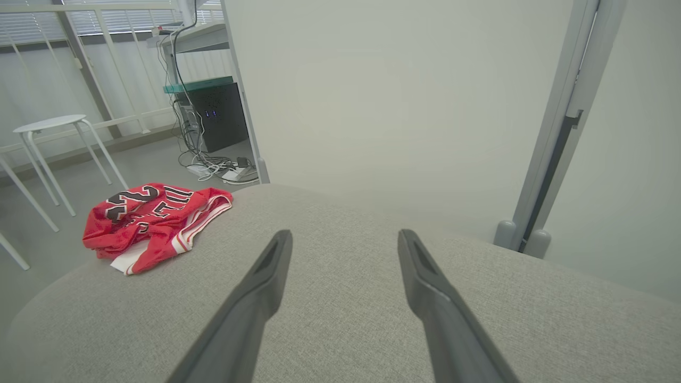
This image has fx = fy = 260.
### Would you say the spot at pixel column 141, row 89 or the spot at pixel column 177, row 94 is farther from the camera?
spot at pixel column 141, row 89

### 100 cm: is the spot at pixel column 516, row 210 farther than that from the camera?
no

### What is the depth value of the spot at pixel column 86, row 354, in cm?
27.2

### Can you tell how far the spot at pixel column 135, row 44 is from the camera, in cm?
240.7

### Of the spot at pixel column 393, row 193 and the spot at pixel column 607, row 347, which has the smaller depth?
spot at pixel column 607, row 347

